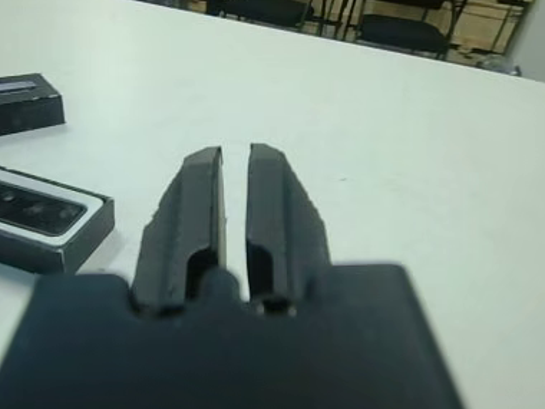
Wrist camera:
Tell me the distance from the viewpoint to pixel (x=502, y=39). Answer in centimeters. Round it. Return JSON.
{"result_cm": 276}
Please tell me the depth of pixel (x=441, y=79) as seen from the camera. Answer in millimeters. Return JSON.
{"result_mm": 598}
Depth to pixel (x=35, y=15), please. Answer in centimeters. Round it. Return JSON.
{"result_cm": 57}
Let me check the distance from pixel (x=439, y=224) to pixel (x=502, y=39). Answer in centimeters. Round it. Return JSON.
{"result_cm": 297}
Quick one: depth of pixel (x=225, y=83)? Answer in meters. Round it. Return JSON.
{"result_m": 0.47}
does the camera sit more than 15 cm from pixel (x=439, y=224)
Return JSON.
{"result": true}
